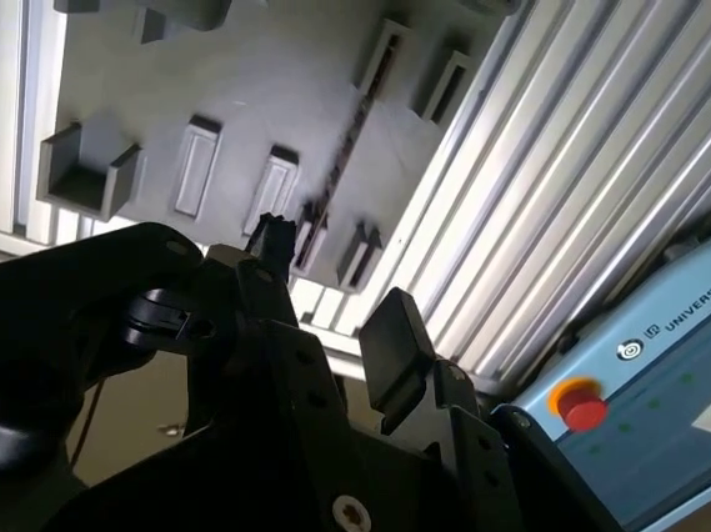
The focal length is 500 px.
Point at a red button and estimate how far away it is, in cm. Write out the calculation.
Location: (584, 411)
Endpoints: (563, 419), (602, 399)
Size in pixels = √((602 - 563)² + (419 - 399)²) = 44 px
True size ≈ 2.8 cm
Distance from the camera = focal length × true size / size in pixels = 500 × 2.8 / 44 = 31.8 cm
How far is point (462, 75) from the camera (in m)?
0.244
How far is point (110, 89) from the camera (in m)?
0.264
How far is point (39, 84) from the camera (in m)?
0.269
